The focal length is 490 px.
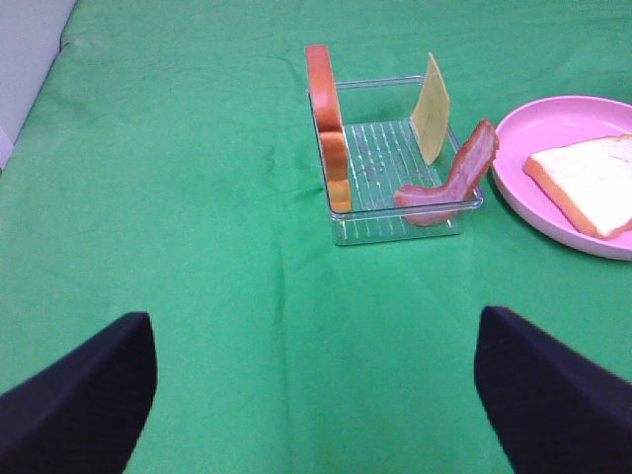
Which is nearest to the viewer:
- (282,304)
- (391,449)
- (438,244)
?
(391,449)

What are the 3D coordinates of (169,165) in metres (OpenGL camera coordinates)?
(-0.153, 0.053, -0.517)

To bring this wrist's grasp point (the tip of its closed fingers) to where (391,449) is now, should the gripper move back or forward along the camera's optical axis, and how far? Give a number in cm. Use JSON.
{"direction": "forward", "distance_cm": 21.2}

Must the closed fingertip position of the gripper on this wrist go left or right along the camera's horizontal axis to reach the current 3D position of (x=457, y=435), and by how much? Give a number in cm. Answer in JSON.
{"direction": "right", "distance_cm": 9.9}

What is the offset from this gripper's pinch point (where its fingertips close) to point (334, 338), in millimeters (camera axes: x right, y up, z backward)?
(16, -66, -265)

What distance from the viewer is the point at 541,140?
522mm

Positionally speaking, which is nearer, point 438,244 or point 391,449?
point 391,449

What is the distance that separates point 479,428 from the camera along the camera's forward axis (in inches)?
13.45

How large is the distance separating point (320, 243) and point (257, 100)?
0.755 ft

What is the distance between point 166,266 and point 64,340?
0.315 ft

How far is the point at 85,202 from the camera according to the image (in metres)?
0.483

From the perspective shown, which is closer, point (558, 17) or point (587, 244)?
point (587, 244)

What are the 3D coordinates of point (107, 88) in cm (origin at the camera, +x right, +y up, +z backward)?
(-25.6, 15.7, -60.7)

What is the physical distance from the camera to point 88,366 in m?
0.090

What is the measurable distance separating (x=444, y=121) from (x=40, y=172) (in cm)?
41.4

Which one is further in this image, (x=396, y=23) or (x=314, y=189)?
(x=396, y=23)

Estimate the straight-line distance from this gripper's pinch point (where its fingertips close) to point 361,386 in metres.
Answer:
0.260

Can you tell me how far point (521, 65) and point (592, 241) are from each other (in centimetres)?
30.6

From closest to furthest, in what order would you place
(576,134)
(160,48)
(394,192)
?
1. (394,192)
2. (576,134)
3. (160,48)

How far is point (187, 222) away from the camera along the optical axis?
18.32 inches

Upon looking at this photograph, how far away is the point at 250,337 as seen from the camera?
0.387 metres

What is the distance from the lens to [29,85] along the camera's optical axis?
58.5 centimetres

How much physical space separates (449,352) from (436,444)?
70mm

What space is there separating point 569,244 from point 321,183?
0.233 meters

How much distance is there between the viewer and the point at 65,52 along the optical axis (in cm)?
65.9

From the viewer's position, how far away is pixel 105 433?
9.4cm

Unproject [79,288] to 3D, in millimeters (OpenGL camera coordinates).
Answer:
(-200, -63, -418)
